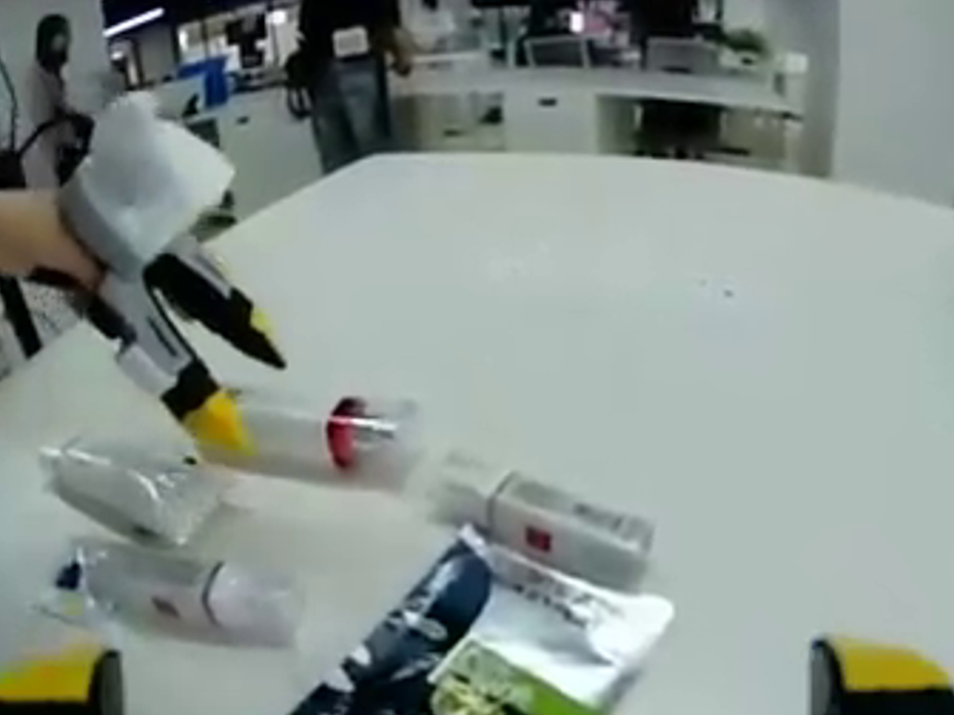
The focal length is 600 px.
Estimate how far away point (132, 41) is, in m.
4.16
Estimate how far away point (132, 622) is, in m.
0.27
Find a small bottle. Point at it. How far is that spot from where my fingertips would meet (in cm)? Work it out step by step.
Where the fingertips would meet: at (514, 628), depth ~ 12.8 cm
Small bottle: at (522, 514), depth ~ 29.3 cm
Forward = object depth - fingertip depth = 29.3 - 12.8 = 16.5 cm
Right of the fingertips ~ 1.7 cm
Down from the fingertips ~ 1.0 cm
Total distance = sqrt(forward**2 + right**2 + down**2) = sqrt(16.5**2 + 1.7**2 + 1.0**2) = 16.6 cm
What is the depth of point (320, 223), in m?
0.81
